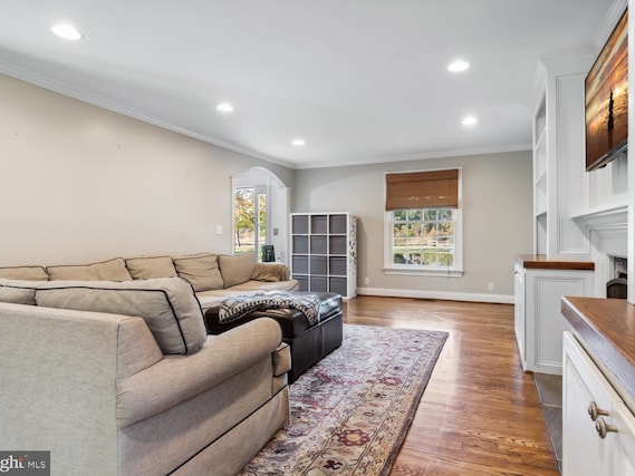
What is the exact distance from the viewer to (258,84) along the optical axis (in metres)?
3.30

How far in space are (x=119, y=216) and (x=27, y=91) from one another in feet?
4.26

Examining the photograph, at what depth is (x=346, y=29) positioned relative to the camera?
2.40m

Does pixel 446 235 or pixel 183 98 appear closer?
pixel 183 98

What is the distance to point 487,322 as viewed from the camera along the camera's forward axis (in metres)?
4.53

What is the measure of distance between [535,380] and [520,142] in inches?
151

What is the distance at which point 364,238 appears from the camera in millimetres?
6689

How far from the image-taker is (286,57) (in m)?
2.79

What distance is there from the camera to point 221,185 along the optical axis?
535cm

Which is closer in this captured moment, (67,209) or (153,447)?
(153,447)

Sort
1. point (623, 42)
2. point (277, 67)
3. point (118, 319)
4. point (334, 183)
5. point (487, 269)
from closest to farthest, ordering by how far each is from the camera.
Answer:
1. point (118, 319)
2. point (623, 42)
3. point (277, 67)
4. point (487, 269)
5. point (334, 183)

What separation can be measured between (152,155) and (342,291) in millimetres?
3585

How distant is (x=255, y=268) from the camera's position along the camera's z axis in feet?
17.0

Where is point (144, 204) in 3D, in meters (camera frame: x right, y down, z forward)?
(-1.91, -0.37, 4.18)

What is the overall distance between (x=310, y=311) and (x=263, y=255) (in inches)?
158

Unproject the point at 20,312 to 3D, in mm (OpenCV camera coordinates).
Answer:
(-1158, 292, 1494)

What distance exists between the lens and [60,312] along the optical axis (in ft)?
4.72

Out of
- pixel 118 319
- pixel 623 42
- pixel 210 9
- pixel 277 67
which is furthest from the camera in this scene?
pixel 277 67

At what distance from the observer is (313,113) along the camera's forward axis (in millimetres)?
4086

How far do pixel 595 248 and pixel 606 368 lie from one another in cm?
244

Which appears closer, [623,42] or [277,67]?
[623,42]

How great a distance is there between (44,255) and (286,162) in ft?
14.0

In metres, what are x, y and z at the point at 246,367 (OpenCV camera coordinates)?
(-0.33, 0.60, 1.74)
